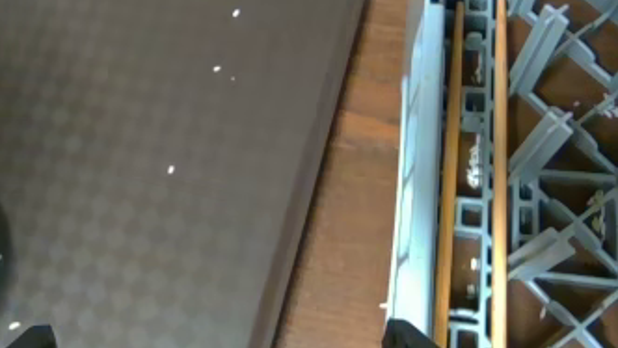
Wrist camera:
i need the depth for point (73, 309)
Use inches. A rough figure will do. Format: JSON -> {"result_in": 14}
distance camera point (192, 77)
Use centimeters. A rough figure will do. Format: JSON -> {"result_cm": 40}
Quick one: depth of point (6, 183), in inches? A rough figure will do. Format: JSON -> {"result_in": 15}
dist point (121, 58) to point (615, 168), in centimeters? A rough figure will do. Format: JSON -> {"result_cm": 31}
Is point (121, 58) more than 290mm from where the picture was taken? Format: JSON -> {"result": true}
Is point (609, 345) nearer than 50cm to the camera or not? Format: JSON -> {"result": true}
